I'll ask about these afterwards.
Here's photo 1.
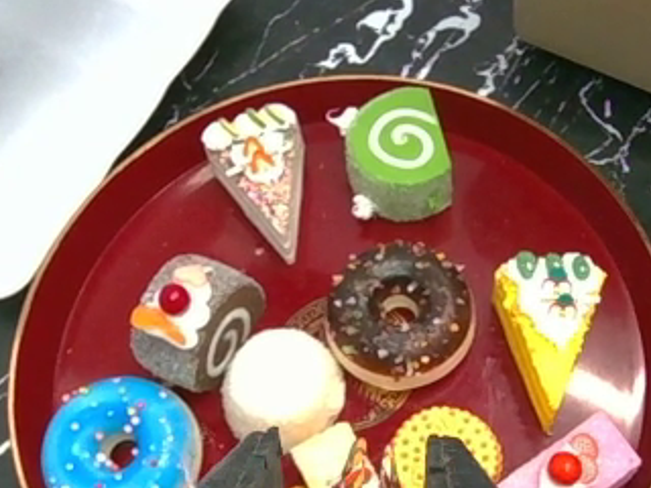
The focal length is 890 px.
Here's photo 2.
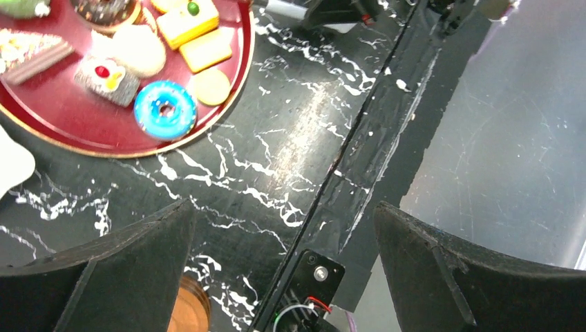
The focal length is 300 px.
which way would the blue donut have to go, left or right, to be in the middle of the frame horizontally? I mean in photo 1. Right
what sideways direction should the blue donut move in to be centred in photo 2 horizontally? Right
